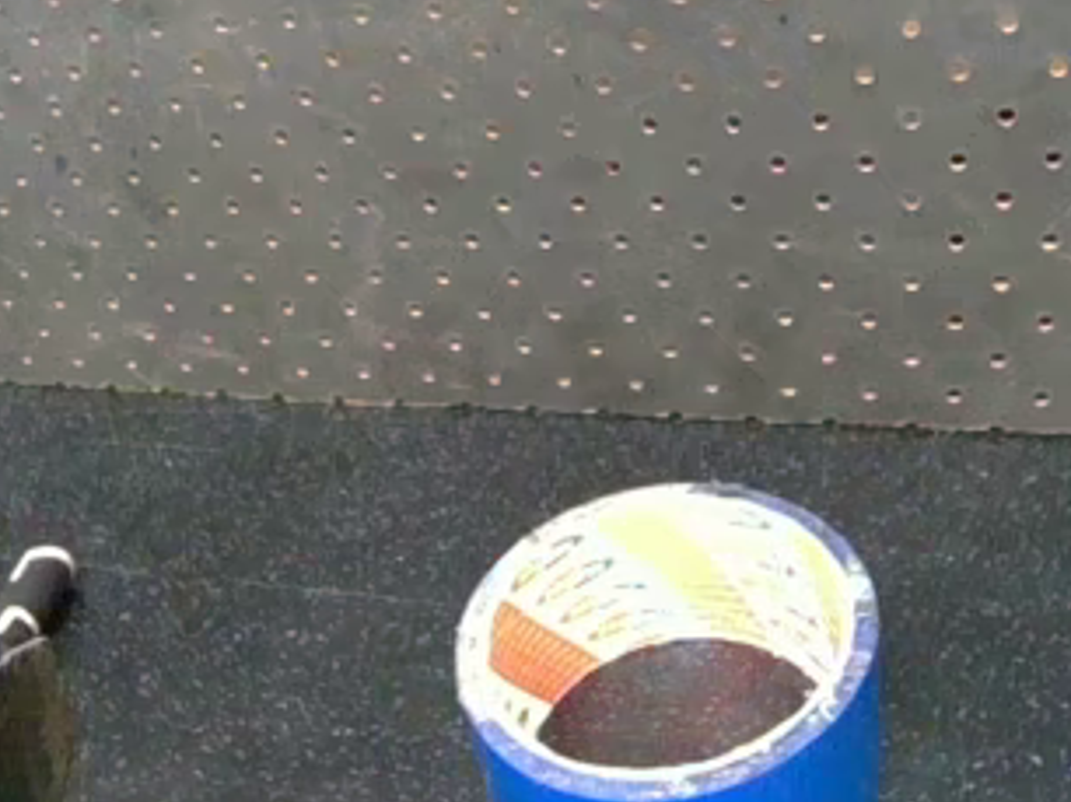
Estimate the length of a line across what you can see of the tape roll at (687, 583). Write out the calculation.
Real span ≈ 8.2 cm
Opposite edges: (463, 700), (876, 700)
Span in the image = 876 − 463 = 413 px
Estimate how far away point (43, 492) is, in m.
0.389
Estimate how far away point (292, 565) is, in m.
0.341
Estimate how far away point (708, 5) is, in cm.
33.0
